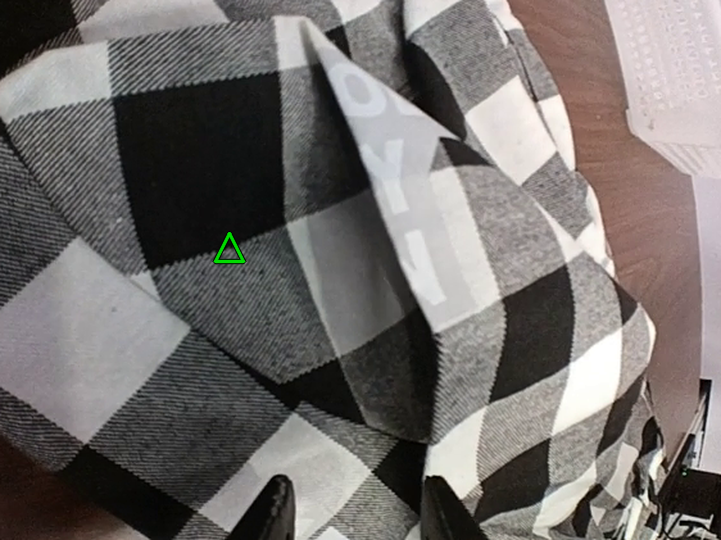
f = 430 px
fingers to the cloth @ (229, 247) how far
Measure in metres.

Looks like 0.066 m.

